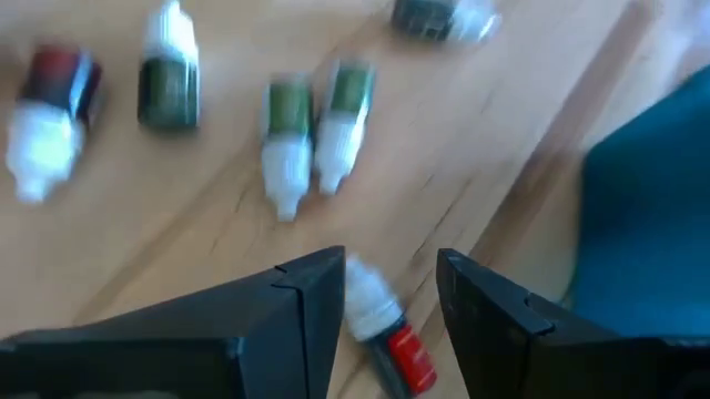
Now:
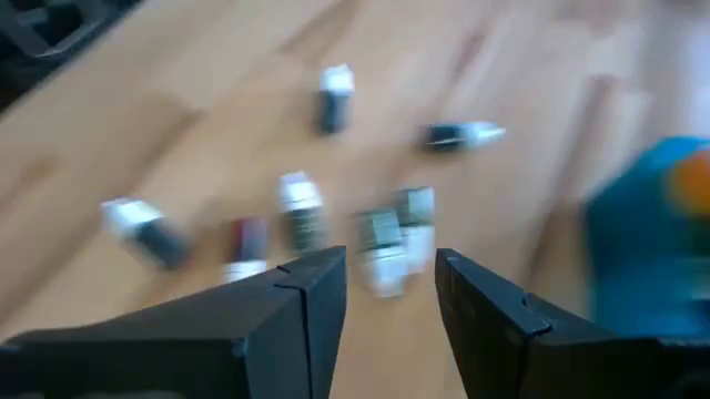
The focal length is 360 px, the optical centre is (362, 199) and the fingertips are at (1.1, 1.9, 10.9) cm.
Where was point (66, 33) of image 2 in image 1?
out of view
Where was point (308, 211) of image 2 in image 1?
[184, 58]
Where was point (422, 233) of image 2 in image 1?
[361, 127]
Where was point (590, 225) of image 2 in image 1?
[589, 178]
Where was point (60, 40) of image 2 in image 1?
out of view
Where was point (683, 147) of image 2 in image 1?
out of view
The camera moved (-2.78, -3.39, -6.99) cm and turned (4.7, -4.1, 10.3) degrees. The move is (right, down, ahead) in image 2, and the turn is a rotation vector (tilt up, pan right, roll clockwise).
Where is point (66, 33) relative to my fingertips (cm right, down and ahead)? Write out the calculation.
Same point in image 1: out of view, so can't triangulate
Depth: about 22.1 cm
Right of the camera: about -18.5 cm
Down from the camera: about -10.3 cm
Offset = (right, down, depth) - fingertips = (-18.5, -10.3, 22.1) - (1.1, 1.9, 10.9) = (-19.6, -12.2, 11.2) cm
Between the fingers? no
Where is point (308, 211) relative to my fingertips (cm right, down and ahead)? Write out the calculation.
Same point in image 1: (184, 58)
Lens distortion: small
With the camera's turn undone = (184, 58) rotated by (-4.7, 4.1, -10.3) degrees = (200, 125)
Disparity in x = 200 - 308 = -108 px
Pixels from centre = 200 - 362 = -162 px
Depth = (focal length * move right - pixels from centre * move ahead) / disparity = (360 * (-2.78) - (-162) * (-6.99)) / (-108) = (-1000.8 - 1132.38) / (-108) = -2133.18 / (-108) = 19.8 cm
Right of the camera = (x - centre x) * depth / focal length = (308 - 362) * 19.8 / 360 = -3.0 cm
Down from the camera = (y - centre y) * depth / focal length = (211 - 199) * 19.8 / 360 = 0.7 cm
Offset = (right, down, depth) - fingertips = (-3.0, 0.7, 19.8) - (1.1, 1.9, 10.9) = (-4.1, -1.2, 8.9) cm
Between the fingers? no
